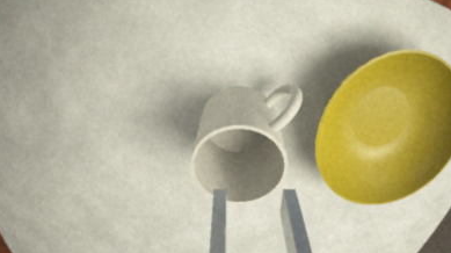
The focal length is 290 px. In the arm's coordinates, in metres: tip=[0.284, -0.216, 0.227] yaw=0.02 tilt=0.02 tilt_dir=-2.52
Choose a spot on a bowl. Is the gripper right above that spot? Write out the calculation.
Bowl: pixel (391, 127)
Where the gripper would land: (245, 71)
Offset right in the image ≈ 0.180 m
Offset up in the image ≈ -0.056 m
Image right, in the arm's axes = (cos(yaw), sin(yaw)) = (cos(0.02), sin(0.02)) = (1.000, 0.020)
Image up, in the arm's axes = (-sin(yaw), cos(yaw)) = (-0.020, 1.000)
Move = offset right × image right + offset up × image up = 0.180 × (1.000, 0.020) + (-0.056) × (-0.020, 1.000) = (0.181, -0.052) m
Goal = tip + move = (0.284, -0.216) + (0.181, -0.052) = (0.465, -0.268) m
Length of the move = √(0.181² + (-0.052)²) = 0.188 m
Lined up (within 0.02 m)? 0.188 ≥ 0.02, so no
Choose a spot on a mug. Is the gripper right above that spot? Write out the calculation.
Mug: pixel (242, 150)
Where the gripper would land: (245, 71)
Offset right in the image ≈ 0.000 m
Offset up in the image ≈ -0.092 m
Image right, in the arm's axes = (cos(yaw), sin(yaw)) = (cos(0.02), sin(0.02)) = (1.000, 0.020)
Image up, in the arm's axes = (-sin(yaw), cos(yaw)) = (-0.020, 1.000)
Move = offset right × image right + offset up × image up = 0.000 × (1.000, 0.020) + (-0.092) × (-0.020, 1.000) = (0.002, -0.092) m
Goal = tip + move = (0.284, -0.216) + (0.002, -0.092) = (0.286, -0.308) m
Length of the move = √(0.002² + (-0.092)²) = 0.092 m
Lined up (within 0.02 m)? 0.092 ≥ 0.02, so no
